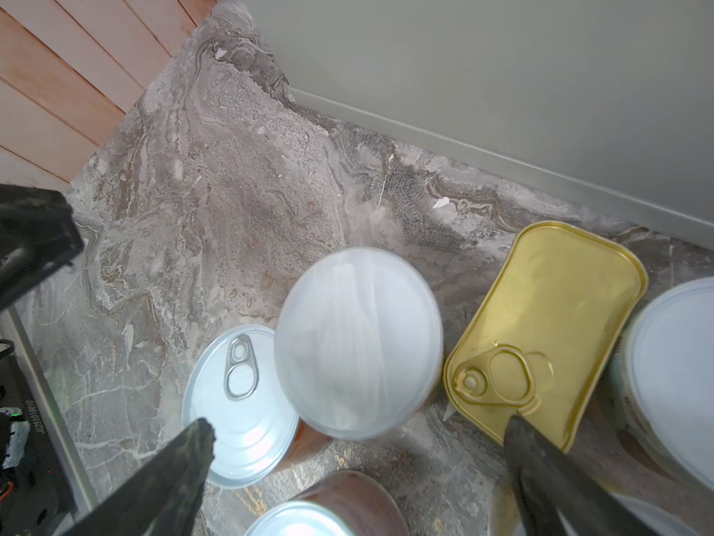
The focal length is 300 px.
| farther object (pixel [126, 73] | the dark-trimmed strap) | Not found. |
| farther item, pixel [105, 393] vs pixel [116, 60] | Pixel [116, 60]. |
| farther target (pixel [143, 77], pixel [479, 37]) | Pixel [143, 77]. |
| pixel of the white-lidded can | [355, 343] |
